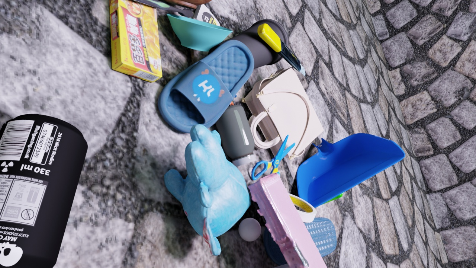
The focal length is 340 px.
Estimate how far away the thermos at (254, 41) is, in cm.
74.3
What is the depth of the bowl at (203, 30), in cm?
62.6
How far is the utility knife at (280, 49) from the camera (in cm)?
74.8
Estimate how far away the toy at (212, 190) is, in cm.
49.7
